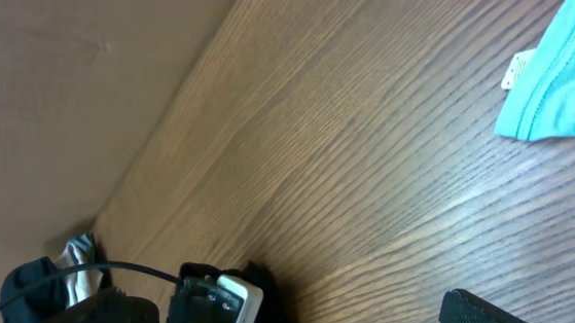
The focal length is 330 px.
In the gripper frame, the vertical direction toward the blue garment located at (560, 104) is up.
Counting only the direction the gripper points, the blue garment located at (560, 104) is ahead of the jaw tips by 13 centimetres.
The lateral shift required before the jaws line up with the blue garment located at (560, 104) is 17 centimetres right.
